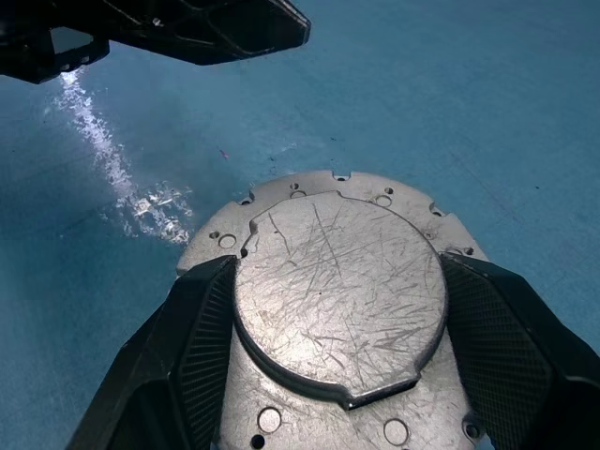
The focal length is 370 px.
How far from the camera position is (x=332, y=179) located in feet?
0.41

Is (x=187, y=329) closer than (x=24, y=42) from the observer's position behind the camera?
Yes

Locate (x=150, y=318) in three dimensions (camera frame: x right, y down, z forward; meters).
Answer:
(-0.029, 0.018, 0.072)

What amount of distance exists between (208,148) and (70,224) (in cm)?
7.6

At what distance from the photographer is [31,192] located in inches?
6.99

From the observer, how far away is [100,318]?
141 mm

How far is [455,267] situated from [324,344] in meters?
0.04

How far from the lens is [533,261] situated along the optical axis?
0.536ft

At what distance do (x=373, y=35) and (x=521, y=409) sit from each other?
27.7cm

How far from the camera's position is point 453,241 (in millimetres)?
108

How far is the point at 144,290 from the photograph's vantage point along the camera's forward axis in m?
0.15

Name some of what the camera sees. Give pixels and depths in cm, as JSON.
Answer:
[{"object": "lid", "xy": [339, 292], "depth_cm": 9.2}, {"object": "motor housing", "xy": [281, 202], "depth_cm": 11.2}]

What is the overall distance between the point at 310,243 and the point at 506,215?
12.8cm

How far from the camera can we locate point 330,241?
102mm

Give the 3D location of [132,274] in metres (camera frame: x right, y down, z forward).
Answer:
(-0.068, 0.020, 0.153)

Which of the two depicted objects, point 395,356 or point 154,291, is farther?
point 154,291

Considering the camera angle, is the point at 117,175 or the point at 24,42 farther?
the point at 117,175

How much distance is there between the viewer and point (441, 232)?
110 mm
